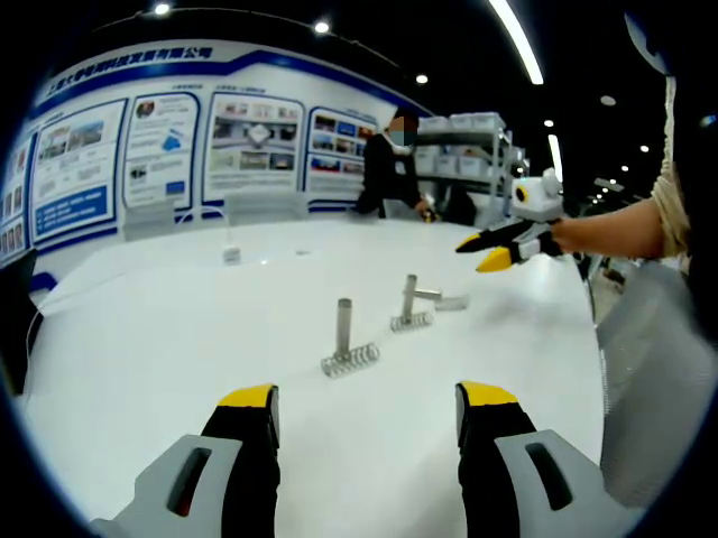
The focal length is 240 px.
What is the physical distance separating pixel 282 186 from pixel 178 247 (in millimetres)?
1754

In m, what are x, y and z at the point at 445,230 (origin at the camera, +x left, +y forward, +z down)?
(-0.460, 1.251, -0.246)

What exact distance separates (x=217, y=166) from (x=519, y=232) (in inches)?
85.05

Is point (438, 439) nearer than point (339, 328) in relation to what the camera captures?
Yes

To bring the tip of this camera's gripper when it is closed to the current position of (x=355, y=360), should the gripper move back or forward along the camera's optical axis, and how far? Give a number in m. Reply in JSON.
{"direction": "forward", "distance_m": 0.089}

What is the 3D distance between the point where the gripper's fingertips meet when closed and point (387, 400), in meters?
0.062

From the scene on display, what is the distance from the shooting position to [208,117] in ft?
4.478

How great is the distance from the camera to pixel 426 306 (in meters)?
0.324

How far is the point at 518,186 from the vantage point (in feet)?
0.919

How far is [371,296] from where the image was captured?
344 mm

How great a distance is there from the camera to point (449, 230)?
4.152ft

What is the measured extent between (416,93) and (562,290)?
3561 mm

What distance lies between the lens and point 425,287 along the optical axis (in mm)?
390

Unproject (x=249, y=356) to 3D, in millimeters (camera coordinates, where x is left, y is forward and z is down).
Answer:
(105, 192, 76)

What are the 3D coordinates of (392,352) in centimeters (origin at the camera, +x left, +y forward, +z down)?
(-2.8, 22.1, 7.6)

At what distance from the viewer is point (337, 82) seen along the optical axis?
1988 millimetres

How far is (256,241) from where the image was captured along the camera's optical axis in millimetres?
642

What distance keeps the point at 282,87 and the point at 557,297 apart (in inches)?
100.53

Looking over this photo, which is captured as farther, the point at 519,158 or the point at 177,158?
the point at 519,158

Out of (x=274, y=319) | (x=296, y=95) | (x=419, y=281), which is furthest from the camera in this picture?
(x=296, y=95)

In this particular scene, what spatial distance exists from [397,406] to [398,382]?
27mm

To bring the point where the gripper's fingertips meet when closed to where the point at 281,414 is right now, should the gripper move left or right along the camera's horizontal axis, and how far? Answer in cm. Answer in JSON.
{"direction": "left", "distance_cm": 6.1}

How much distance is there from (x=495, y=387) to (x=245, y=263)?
467mm

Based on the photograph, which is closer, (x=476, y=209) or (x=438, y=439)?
(x=438, y=439)

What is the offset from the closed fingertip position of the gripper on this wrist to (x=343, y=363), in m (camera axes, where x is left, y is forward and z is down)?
(0.020, 0.083, 0.020)

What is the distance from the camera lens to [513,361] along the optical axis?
0.204 m

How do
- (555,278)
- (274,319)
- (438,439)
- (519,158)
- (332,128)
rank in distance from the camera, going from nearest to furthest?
1. (438,439)
2. (274,319)
3. (555,278)
4. (332,128)
5. (519,158)
